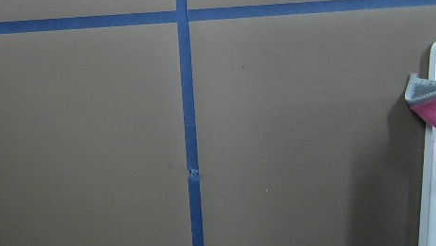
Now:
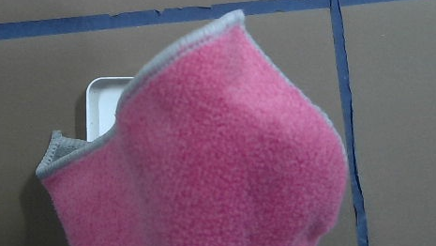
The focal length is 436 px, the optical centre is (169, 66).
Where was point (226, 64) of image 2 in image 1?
out of view
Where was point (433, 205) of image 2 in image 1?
out of view
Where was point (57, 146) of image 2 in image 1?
[415, 84]
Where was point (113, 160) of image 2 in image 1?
out of view
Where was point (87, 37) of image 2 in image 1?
[432, 9]
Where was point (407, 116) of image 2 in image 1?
out of view
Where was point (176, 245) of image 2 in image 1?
out of view
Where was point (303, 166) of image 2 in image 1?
out of view
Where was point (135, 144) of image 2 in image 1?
out of view
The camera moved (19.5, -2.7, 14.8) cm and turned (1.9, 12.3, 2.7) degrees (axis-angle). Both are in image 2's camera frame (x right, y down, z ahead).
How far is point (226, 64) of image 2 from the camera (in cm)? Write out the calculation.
Same point in image 1: out of view, so can't triangulate
Depth: about 14.7 cm
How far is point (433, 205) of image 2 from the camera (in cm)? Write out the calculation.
Same point in image 1: out of view, so can't triangulate
Depth: about 34.4 cm
